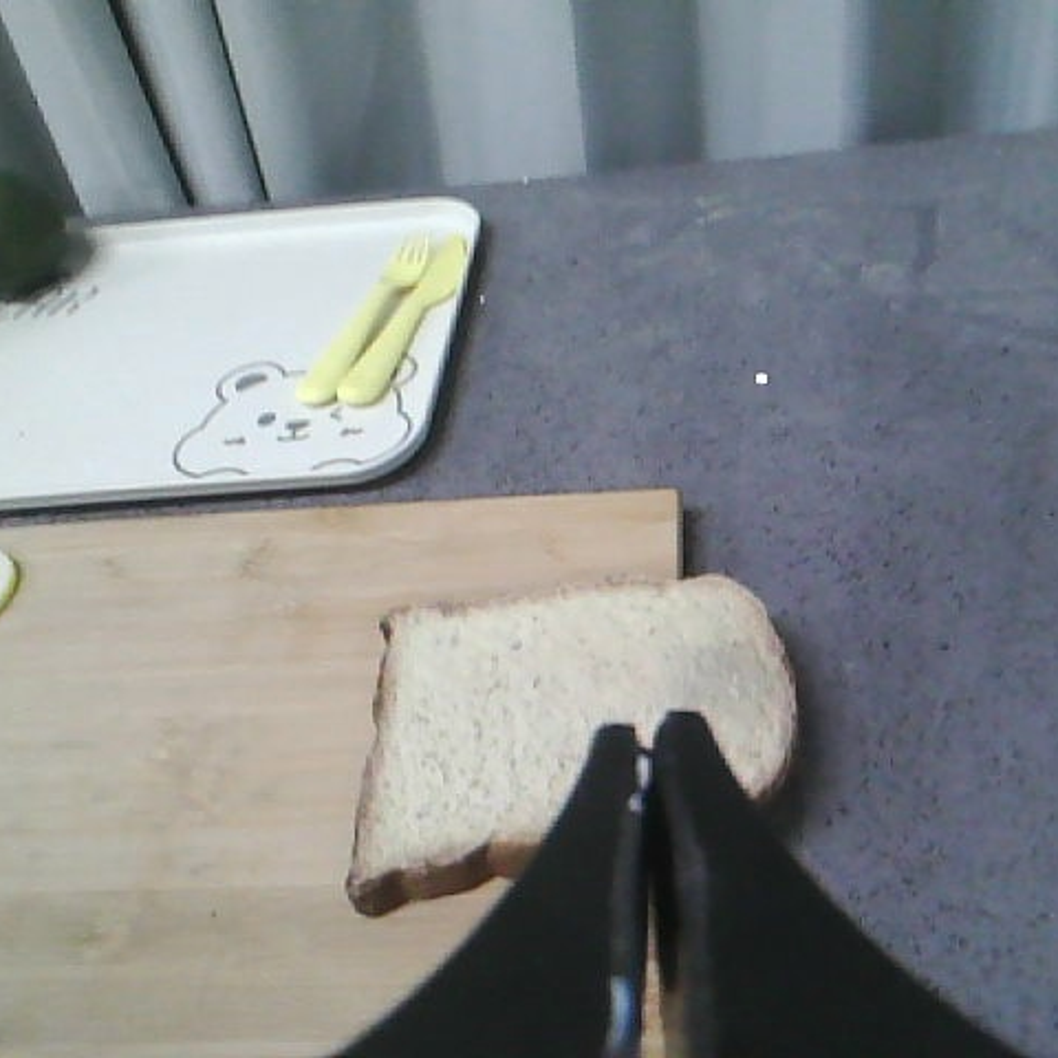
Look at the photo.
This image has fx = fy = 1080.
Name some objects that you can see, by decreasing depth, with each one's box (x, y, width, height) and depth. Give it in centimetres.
1. yellow fork: [295, 236, 135, 170], 62.7 cm
2. yellow knife: [337, 236, 130, 170], 54.5 cm
3. bread slice: [346, 575, 450, 340], 35.0 cm

